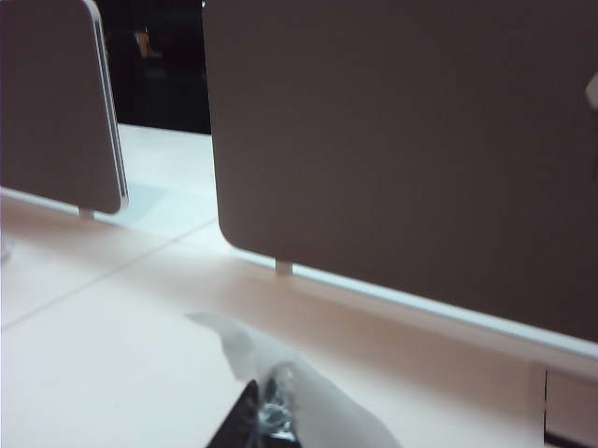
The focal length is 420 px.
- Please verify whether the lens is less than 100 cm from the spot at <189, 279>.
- yes
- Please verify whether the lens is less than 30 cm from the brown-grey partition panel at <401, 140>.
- no
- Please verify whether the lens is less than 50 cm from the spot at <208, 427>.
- yes
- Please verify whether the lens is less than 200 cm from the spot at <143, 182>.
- yes
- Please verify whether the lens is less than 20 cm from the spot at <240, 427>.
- yes
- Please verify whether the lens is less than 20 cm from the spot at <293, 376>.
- no
